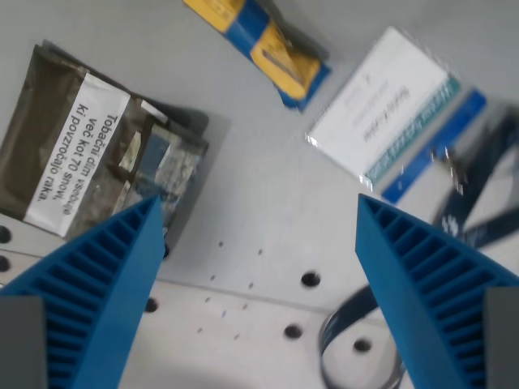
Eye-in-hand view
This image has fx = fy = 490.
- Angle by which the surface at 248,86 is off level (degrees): 0
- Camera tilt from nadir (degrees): 24
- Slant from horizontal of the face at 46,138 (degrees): 3
